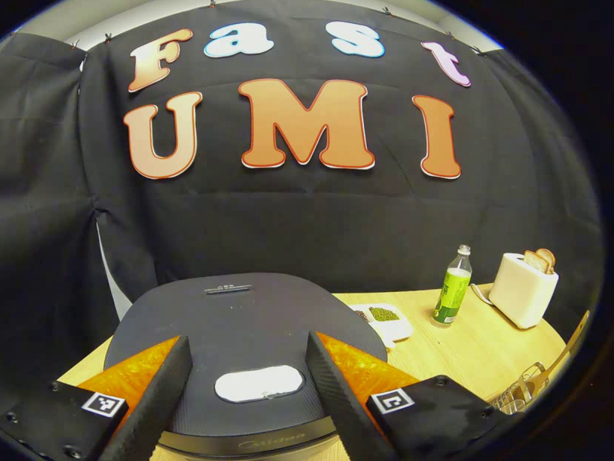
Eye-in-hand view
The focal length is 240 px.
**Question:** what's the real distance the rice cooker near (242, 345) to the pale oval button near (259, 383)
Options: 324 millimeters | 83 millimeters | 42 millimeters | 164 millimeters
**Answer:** 42 millimeters

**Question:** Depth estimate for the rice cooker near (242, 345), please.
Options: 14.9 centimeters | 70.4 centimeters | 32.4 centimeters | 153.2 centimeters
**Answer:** 14.9 centimeters

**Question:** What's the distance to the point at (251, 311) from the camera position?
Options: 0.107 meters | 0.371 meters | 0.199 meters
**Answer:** 0.199 meters

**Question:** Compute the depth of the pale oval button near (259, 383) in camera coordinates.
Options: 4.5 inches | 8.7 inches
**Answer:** 4.5 inches

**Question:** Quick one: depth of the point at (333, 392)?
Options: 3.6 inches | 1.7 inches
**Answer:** 3.6 inches

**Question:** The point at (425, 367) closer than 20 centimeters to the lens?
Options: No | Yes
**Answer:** No

